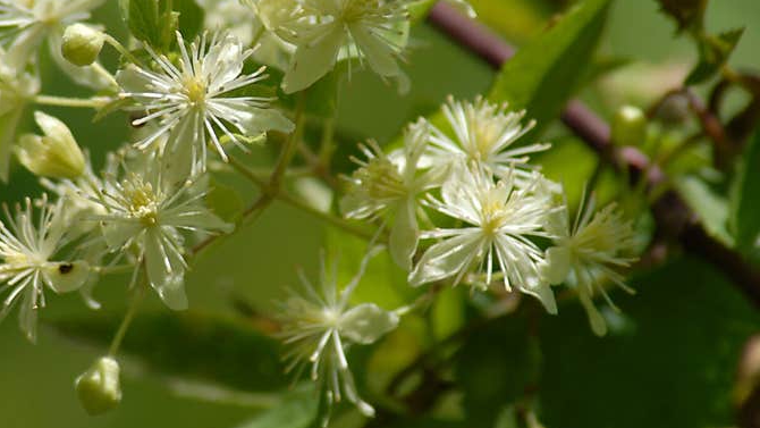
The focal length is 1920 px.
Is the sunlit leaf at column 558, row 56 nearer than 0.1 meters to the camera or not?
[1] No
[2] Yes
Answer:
1
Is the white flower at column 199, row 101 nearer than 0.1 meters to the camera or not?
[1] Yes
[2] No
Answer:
2
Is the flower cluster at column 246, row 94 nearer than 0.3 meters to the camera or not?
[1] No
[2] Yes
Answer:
2
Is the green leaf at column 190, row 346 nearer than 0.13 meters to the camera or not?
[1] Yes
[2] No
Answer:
2
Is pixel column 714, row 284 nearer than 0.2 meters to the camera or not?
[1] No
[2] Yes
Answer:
1
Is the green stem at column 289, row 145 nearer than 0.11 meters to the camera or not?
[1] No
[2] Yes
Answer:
1
